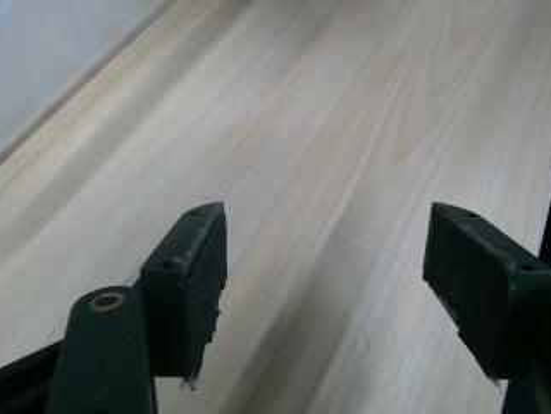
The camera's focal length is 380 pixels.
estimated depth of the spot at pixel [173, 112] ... 6.4 inches
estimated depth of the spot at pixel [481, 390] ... 5.0 inches
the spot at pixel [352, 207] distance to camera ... 6.0 inches
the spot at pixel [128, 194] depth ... 5.7 inches
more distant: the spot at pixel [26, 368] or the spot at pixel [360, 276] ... the spot at pixel [360, 276]
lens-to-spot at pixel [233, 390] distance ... 4.8 inches
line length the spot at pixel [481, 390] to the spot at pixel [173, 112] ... 6.3 inches
